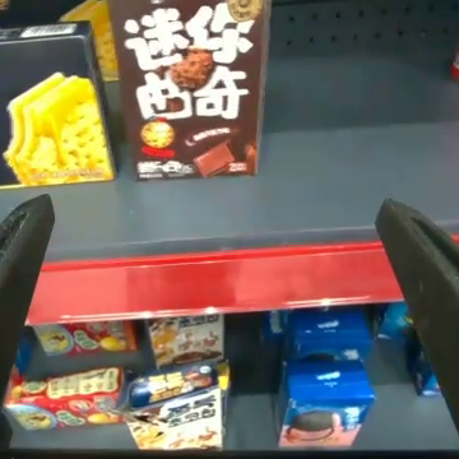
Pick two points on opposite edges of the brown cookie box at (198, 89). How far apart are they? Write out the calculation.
Real span ≈ 8.8 cm
Edge pixels: (121, 89), (263, 89)
Span in the image = 263 - 121 = 142 px
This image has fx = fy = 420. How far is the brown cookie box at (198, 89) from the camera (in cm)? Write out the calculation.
Depth = focal length * real span / span in the image = 420 * 8.8 / 142 = 26.0 cm
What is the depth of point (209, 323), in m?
0.59
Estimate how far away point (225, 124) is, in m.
0.28
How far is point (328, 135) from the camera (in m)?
0.34
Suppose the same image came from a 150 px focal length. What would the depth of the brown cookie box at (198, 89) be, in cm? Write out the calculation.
Depth = focal length * real span / span in the image = 150 * 8.8 / 142 = 9.3 cm
